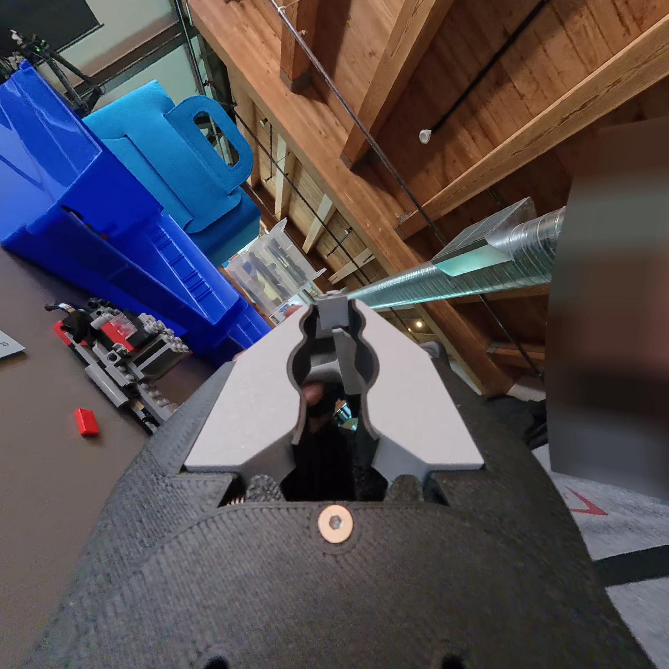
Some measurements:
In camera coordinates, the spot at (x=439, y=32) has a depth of 223 cm.
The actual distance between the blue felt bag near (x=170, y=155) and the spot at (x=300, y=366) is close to 66 cm.
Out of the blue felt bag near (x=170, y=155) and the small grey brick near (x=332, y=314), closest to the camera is the small grey brick.
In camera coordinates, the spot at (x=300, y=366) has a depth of 10 cm.
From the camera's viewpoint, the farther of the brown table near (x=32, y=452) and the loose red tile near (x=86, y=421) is the loose red tile.
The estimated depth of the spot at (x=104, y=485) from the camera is 13 cm.
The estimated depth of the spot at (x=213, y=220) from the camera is 59 cm.
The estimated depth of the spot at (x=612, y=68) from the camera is 147 cm.
